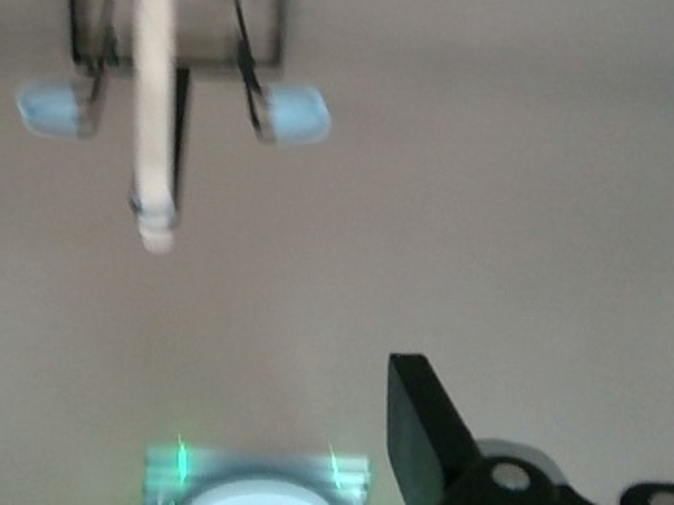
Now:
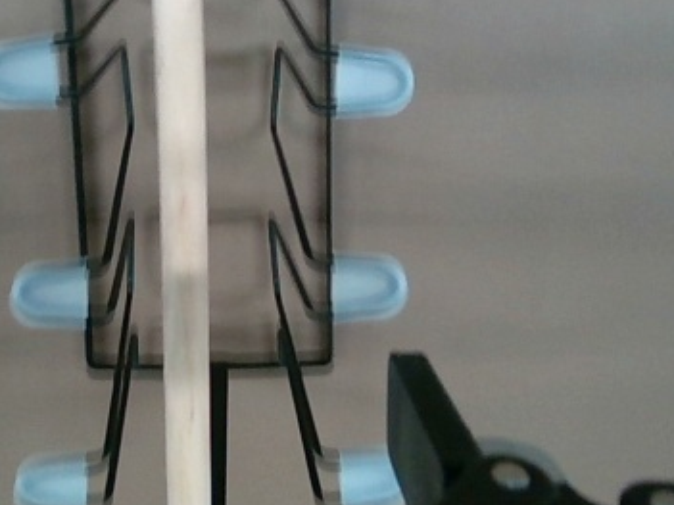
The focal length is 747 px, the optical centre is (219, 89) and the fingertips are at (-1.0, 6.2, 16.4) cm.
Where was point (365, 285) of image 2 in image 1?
out of view
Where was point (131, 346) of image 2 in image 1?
[108, 44]
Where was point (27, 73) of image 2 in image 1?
out of view
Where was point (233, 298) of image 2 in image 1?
[199, 11]
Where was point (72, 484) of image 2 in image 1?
[65, 111]
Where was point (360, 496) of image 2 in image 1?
[290, 128]
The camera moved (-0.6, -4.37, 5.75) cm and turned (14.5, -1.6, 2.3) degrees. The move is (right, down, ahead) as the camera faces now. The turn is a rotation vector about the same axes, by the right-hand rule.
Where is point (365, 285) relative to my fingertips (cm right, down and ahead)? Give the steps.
Same point in image 1: out of view, so can't triangulate
Depth ≈ 24.5 cm
Right of the camera = (x − centre x) × depth / focal length = (365 − 219) × 24.5 / 747 = 4.8 cm
Down from the camera = (y − centre y) × depth / focal length = (285 − 89) × 24.5 / 747 = 6.4 cm
From the fingertips = (right, down, depth) − fingertips = (4.8, 6.4, 24.5) − (-1.0, 6.2, 16.4) = (5.8, 0.2, 8.1) cm
Would closing now pinch that exact spot? no
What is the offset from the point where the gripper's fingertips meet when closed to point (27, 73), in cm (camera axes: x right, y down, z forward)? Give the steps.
Same point in image 1: out of view, so can't triangulate
Depth ≈ 23.4 cm
Right of the camera = (x − centre x) × depth / focal length = (27 − 219) × 23.4 / 747 = -6.0 cm
Down from the camera = (y − centre y) × depth / focal length = (73 − 89) × 23.4 / 747 = -0.5 cm
From the fingertips = (right, down, depth) − fingertips = (-6.0, -0.5, 23.4) − (-1.0, 6.2, 16.4) = (-5.0, -6.7, 7.0) cm
Would closing now pinch that exact spot? no
